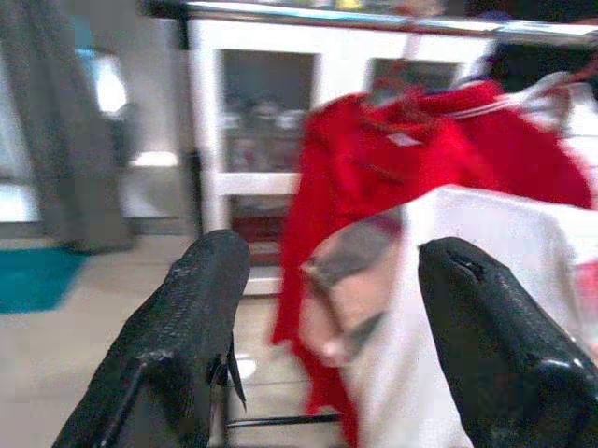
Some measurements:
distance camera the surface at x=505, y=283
Around 7.2 centimeters

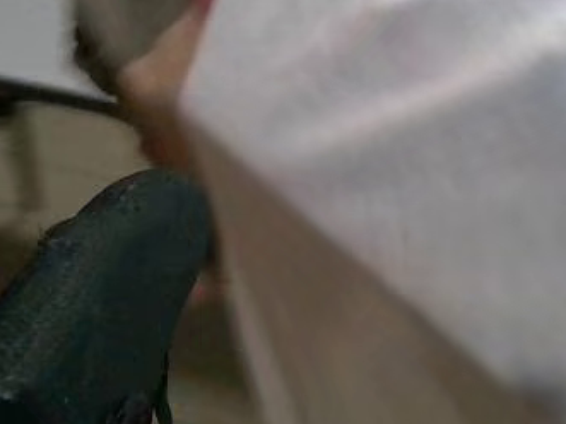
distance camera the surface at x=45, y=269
Around 7.7 centimeters

